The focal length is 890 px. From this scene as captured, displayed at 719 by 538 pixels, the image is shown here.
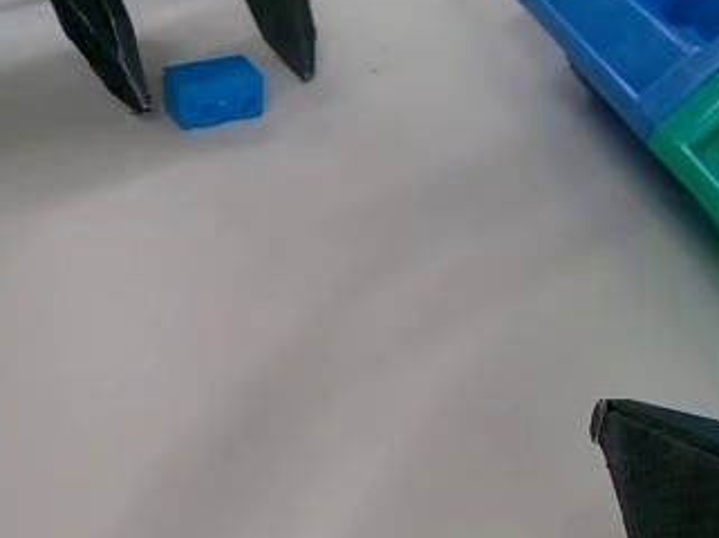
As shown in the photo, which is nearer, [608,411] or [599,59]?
[608,411]

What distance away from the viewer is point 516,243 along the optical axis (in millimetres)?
279

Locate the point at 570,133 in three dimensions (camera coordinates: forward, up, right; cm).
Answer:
(33.4, 4.8, 7.4)

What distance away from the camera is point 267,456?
0.662 ft

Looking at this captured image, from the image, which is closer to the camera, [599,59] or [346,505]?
[346,505]

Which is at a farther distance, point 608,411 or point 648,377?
point 648,377

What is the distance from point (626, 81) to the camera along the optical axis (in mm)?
296

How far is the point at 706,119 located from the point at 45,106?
0.220 metres

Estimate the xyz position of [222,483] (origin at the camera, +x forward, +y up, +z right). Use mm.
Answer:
(194, -48, -31)

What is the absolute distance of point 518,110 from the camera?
13.56 inches

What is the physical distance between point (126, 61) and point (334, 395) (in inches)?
5.69

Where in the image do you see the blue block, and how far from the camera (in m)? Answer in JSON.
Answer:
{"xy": [213, 93], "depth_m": 0.301}

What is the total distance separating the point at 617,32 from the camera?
31.0 centimetres

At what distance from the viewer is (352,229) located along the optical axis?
278 mm

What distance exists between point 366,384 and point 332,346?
0.65 inches

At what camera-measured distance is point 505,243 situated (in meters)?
0.278

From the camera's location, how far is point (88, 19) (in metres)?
0.299

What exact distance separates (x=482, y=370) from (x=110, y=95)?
0.185 m
